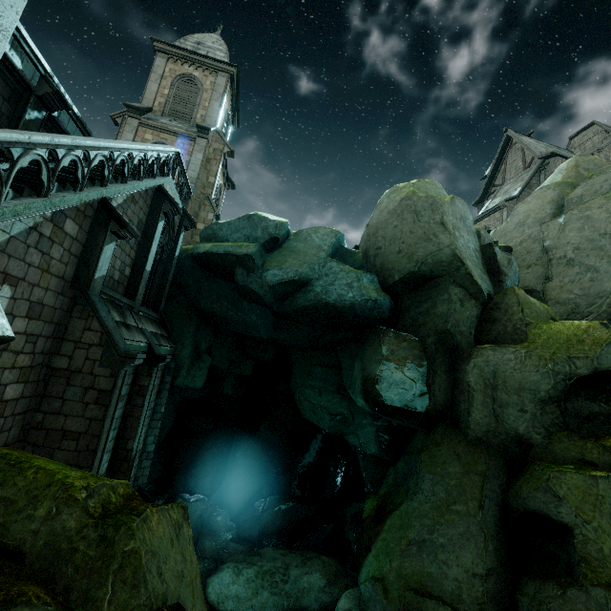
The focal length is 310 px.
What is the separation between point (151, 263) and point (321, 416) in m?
10.6

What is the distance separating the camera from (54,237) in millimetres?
6500

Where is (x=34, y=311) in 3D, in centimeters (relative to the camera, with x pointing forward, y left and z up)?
(636, 564, -13)

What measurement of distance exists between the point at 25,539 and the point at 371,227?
12.2 meters

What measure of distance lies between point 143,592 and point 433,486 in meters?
8.25

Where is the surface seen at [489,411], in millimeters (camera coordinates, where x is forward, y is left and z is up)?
(9328, -5611, -3250)

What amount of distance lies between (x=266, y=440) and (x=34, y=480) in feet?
69.9

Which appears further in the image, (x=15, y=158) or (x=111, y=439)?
(x=111, y=439)

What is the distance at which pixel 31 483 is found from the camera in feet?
11.9

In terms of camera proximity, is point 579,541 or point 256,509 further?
point 256,509

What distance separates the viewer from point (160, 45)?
67.8ft

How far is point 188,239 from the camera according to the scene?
18875 mm

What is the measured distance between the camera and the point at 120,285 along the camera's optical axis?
10.1 metres

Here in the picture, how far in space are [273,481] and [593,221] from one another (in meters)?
24.2

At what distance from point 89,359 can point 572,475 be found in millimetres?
11725

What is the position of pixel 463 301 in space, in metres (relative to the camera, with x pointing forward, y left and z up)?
(10.20, -5.28, 0.14)

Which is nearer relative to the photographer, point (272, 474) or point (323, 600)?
point (323, 600)

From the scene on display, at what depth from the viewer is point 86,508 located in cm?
365

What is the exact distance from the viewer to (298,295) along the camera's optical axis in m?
12.6

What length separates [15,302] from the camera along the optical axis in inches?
228

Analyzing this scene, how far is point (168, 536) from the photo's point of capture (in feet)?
14.1

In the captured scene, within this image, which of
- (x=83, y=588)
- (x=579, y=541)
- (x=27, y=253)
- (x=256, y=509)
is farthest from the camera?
(x=256, y=509)

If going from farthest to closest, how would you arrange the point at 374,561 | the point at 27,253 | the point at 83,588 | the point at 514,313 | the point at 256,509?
the point at 256,509 > the point at 514,313 > the point at 374,561 > the point at 27,253 > the point at 83,588
